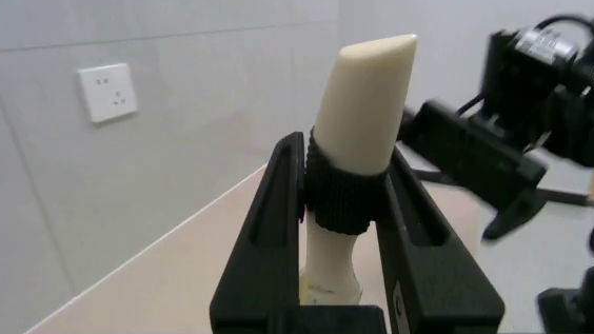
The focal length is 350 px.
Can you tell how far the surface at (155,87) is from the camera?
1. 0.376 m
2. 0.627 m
2
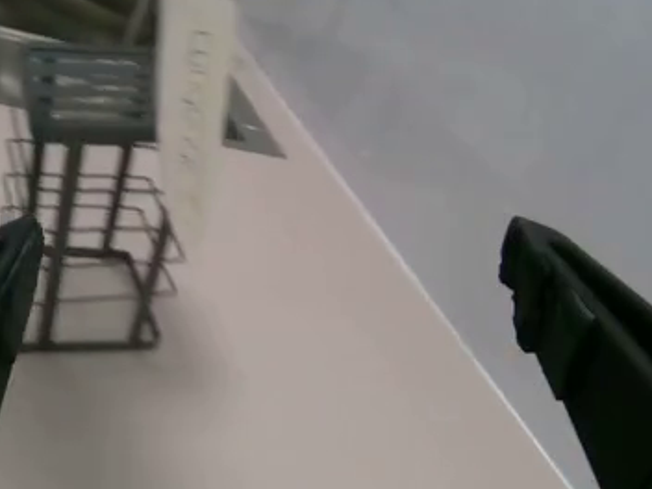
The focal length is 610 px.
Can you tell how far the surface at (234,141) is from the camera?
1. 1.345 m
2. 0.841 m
2
